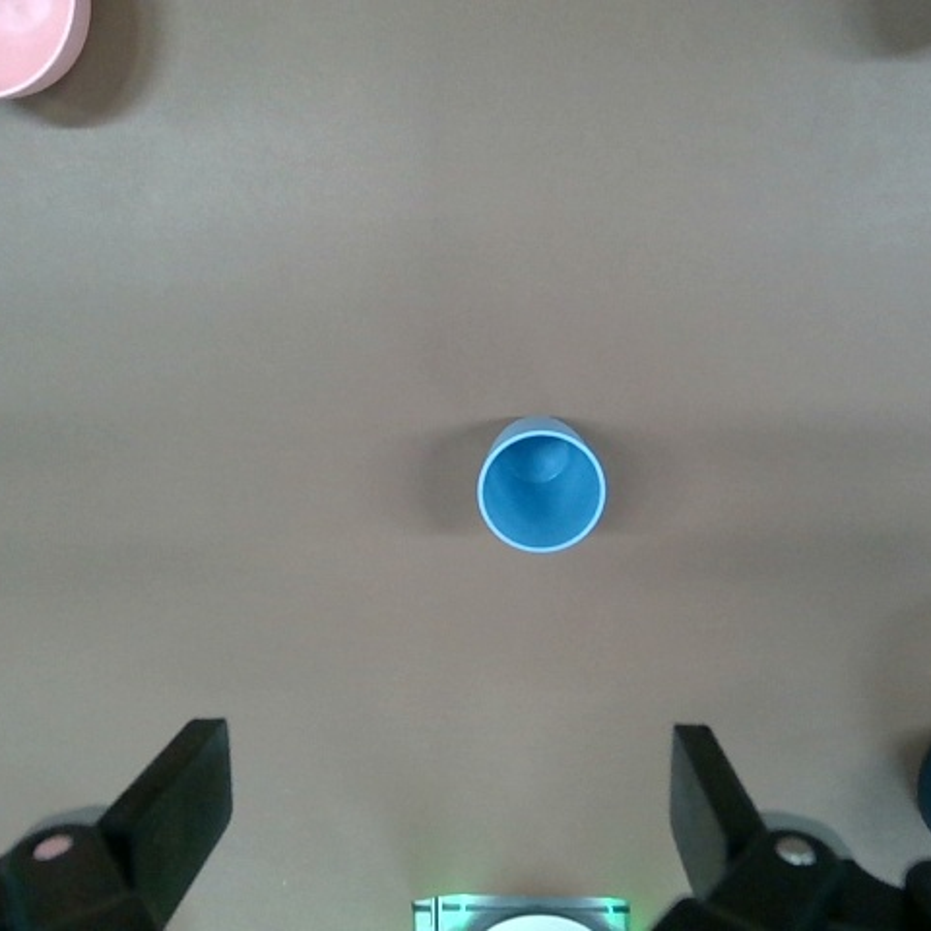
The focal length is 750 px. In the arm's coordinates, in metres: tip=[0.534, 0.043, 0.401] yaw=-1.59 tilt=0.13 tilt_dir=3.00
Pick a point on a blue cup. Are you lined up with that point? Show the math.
Blue cup: pixel (544, 480)
Spot straight below the gripper: (492, 444)
Error right in the picture ~ 0.035 m
Error up in the picture ~ -0.047 m
Picture right, in the arm's axes = (cos(yaw), sin(yaw)) = (cos(-1.59), sin(-1.59)) = (-0.019, -1.000)
Picture up, in the arm's axes = (-sin(yaw), cos(yaw)) = (1.000, -0.019)
Move = error right * picture right + error up * picture up = 0.035 * (-0.019, -1.000) + (-0.047) * (1.000, -0.019) = (-0.048, -0.034) m
New position = tip + move = (0.534, 0.043) + (-0.048, -0.034) = (0.486, 0.009) m
Length of the move = sqrt((-0.048)**2 + (-0.034)**2) = 0.059 m
Lined up (within 0.02 m)? 0.059 >= 0.02, so no
